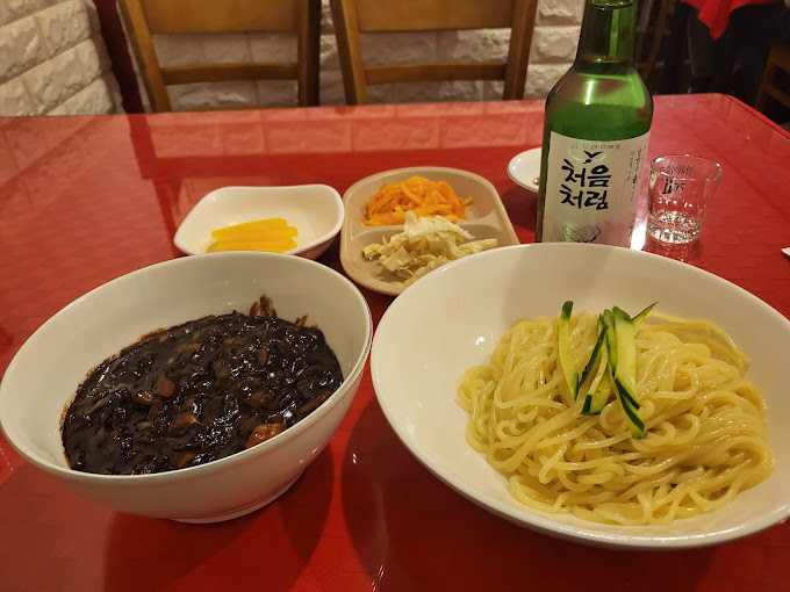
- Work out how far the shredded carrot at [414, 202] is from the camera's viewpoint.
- Approximately 537 mm.
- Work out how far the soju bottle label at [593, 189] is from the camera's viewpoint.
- Approximately 422 mm.
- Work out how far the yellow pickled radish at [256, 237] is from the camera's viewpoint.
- Approximately 506 mm.
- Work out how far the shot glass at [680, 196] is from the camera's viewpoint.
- Approximately 517 mm.
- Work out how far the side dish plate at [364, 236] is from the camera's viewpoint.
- Approximately 509 mm.
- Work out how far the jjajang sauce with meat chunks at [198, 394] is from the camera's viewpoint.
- Approximately 352 mm.
